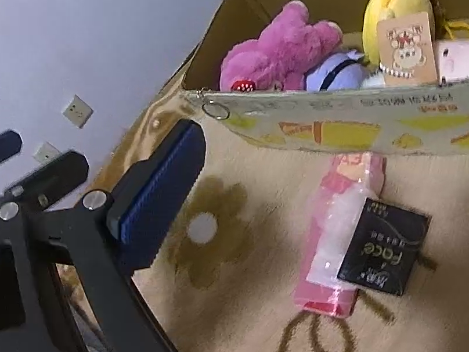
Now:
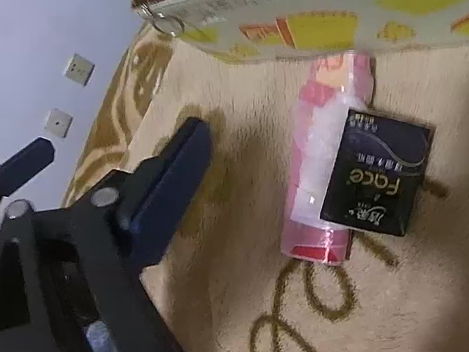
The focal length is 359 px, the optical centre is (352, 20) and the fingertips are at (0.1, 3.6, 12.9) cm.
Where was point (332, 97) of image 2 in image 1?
[350, 187]
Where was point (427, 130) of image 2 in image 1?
[425, 218]
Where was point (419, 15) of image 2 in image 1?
[428, 131]
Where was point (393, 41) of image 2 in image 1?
[403, 148]
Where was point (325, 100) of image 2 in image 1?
[344, 188]
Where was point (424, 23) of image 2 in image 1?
[431, 137]
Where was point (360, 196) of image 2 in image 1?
[370, 264]
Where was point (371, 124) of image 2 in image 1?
[383, 210]
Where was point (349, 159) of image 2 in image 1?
[364, 235]
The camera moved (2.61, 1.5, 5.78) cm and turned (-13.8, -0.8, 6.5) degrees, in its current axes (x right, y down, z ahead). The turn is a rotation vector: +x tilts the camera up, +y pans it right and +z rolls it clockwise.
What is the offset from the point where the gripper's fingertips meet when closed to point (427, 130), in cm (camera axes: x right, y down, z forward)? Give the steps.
Same point in image 1: (425, 218)
Lens distortion: too large to triangulate
Estimated depth ≈ 18.8 cm
Right of the camera ≈ 4.1 cm
Down from the camera ≈ 6.1 cm
From the fingertips = (right, down, depth) − fingertips = (4.1, 6.1, 18.8) − (0.1, 3.6, 12.9) = (4.0, 2.5, 5.9) cm
Would closing now pinch that exact spot? no
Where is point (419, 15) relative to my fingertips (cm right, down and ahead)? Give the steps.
Same point in image 1: (428, 131)
Lens distortion: too large to triangulate
Estimated depth ≈ 18.9 cm
Right of the camera = (x − centre x) × depth / focal length = (419 − 352) × 18.9 / 359 = 3.5 cm
Down from the camera = (y − centre y) × depth / focal length = (15 − 20) × 18.9 / 359 = -0.3 cm
From the fingertips = (right, down, depth) − fingertips = (3.5, -0.3, 18.9) − (0.1, 3.6, 12.9) = (3.4, -3.9, 6.0) cm
Would closing now pinch that exact spot? no
